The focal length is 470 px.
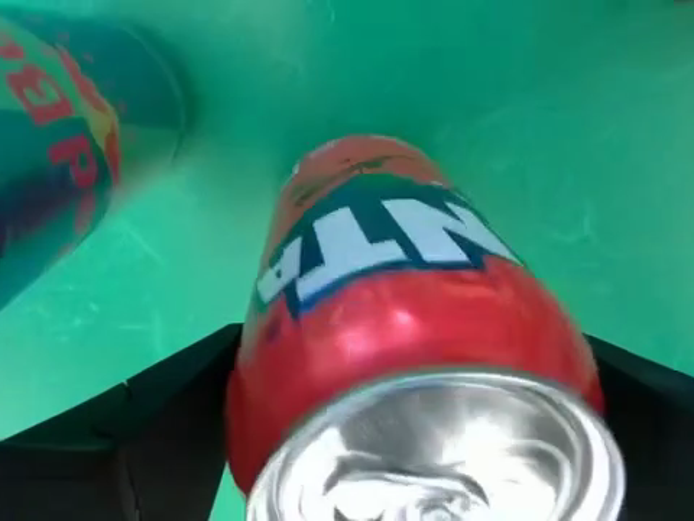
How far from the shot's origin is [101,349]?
210 millimetres

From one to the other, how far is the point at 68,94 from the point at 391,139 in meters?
0.09

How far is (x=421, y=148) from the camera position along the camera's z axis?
0.568 ft

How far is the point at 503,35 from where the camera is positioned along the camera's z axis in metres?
0.16

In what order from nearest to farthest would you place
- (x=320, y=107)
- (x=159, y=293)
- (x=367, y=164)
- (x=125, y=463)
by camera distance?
(x=125, y=463), (x=367, y=164), (x=320, y=107), (x=159, y=293)

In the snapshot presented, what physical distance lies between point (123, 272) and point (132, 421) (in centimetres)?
14.5

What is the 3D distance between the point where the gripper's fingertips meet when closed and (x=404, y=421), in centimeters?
4.6

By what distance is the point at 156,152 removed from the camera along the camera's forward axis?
14.7 cm

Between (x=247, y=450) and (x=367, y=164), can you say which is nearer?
(x=247, y=450)

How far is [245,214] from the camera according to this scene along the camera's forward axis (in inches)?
7.18

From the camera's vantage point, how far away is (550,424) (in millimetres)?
64

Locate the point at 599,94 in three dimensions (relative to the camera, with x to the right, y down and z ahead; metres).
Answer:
(0.090, -0.059, 0.166)

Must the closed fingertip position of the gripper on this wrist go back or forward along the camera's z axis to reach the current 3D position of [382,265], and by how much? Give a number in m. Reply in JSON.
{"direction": "back", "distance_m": 0.036}

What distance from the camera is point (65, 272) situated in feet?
0.63

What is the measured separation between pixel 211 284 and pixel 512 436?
0.510ft

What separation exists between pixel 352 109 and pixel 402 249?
10.4 cm

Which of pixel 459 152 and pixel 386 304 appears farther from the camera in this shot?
pixel 459 152

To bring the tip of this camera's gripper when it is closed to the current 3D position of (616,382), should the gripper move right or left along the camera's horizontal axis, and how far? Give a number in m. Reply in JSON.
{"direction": "right", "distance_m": 0.035}

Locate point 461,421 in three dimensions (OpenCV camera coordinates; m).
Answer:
(0.016, 0.022, 0.063)

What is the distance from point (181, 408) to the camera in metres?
0.07

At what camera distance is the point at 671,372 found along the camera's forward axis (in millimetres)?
78

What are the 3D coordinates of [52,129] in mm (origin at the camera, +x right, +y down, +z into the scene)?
(-60, -27, 97)

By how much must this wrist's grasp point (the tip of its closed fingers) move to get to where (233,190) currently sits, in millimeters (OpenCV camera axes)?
(-55, -47, 69)

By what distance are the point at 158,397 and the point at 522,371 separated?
0.05 m

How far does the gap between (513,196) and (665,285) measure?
3.49 inches

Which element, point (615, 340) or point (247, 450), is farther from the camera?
point (615, 340)

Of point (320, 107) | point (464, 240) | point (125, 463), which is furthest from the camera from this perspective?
point (320, 107)
